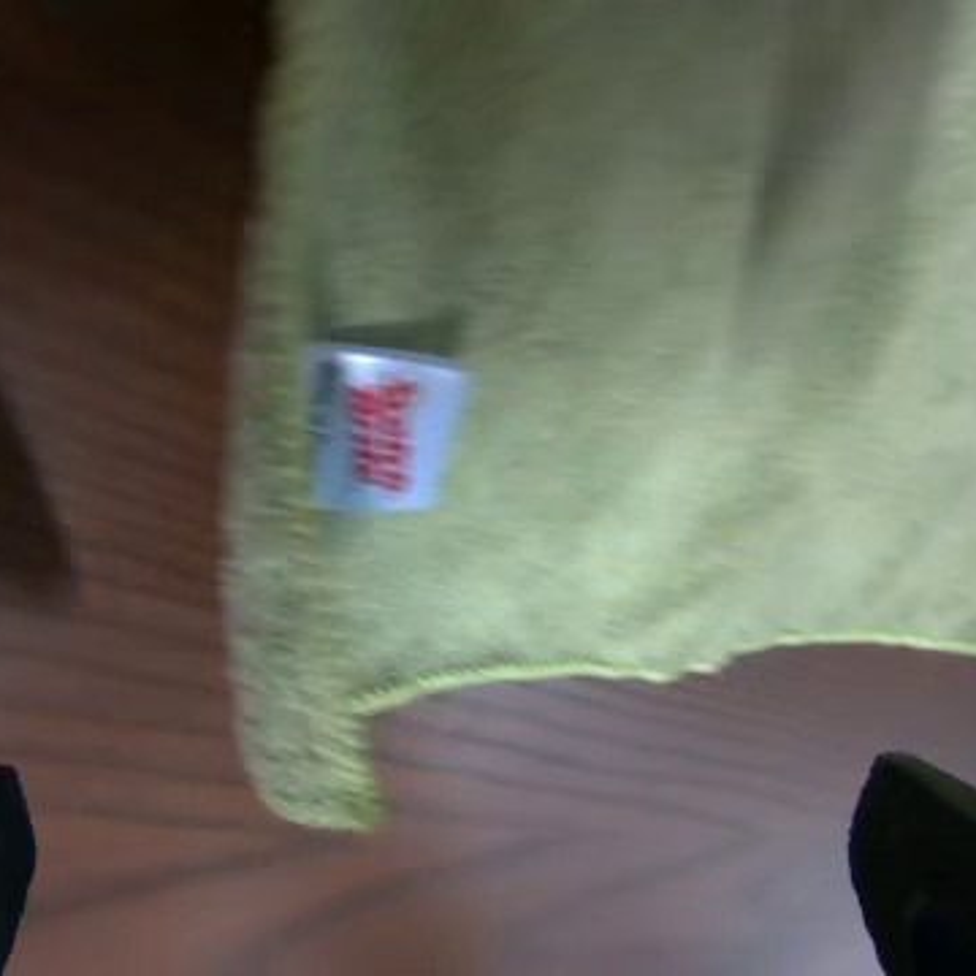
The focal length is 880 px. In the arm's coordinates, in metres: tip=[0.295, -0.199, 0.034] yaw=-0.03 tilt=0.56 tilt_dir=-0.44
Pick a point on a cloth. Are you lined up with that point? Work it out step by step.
Cloth: pixel (836, 256)
Going straight down, the gripper lands at: (267, 559)
Offset right in the picture ≈ 0.104 m
Offset up in the picture ≈ 0.025 m
Picture right, in the arm's axes = (cos(yaw), sin(yaw)) = (cos(-0.03), sin(-0.03)) = (1.000, -0.030)
Picture up, in the arm's axes = (-sin(yaw), cos(yaw)) = (0.030, 1.000)
Move = offset right × picture right + offset up × picture up = 0.104 × (1.000, -0.030) + 0.025 × (0.030, 1.000) = (0.105, 0.022) m
Target = tip + move = (0.295, -0.199) + (0.105, 0.022) = (0.400, -0.177) m
Distance to move = √(0.105² + 0.022²) = 0.107 m
Lined up (within 0.02 m)? 0.107 ≥ 0.02, so no
